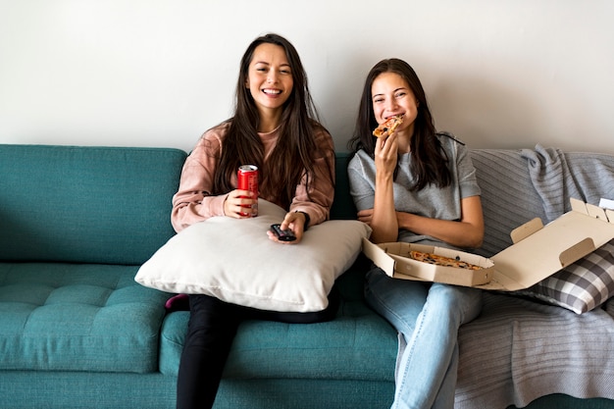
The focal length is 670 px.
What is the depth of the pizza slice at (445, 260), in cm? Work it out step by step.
Endpoints: (409, 257), (481, 267)
Real size ≈ 21.7 cm
Size in the image = √((481 - 409)² + (267 - 257)²) = 73 px
Distance = focal length · real size / size in the image = 670 · 21.7 / 73 = 199.2 cm
